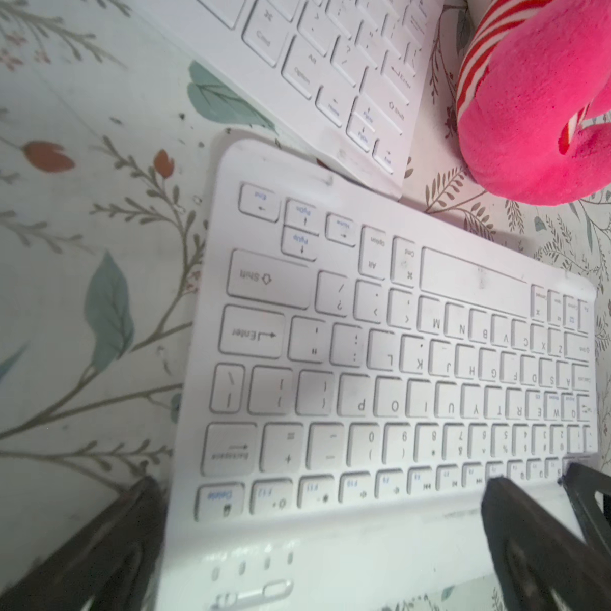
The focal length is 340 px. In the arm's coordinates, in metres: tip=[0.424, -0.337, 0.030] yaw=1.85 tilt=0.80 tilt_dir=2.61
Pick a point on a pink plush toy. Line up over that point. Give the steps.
Pink plush toy: at (545, 75)
Where the gripper would land: (307, 477)
Offset right in the image ≈ 0.094 m
Offset up in the image ≈ 0.140 m
Image right, in the arm's axes = (cos(yaw), sin(yaw)) = (cos(1.85), sin(1.85)) = (-0.276, 0.961)
Image up, in the arm's axes = (-sin(yaw), cos(yaw)) = (-0.961, -0.276)
Move = offset right × image right + offset up × image up = 0.094 × (-0.276, 0.961) + 0.140 × (-0.961, -0.276) = (-0.160, 0.052) m
Goal = tip + move = (0.424, -0.337) + (-0.160, 0.052) = (0.264, -0.285) m
Length of the move = √((-0.160)² + 0.052²) = 0.168 m
Lined up to begin with (within 0.02 m)? 0.168 ≥ 0.02, so no
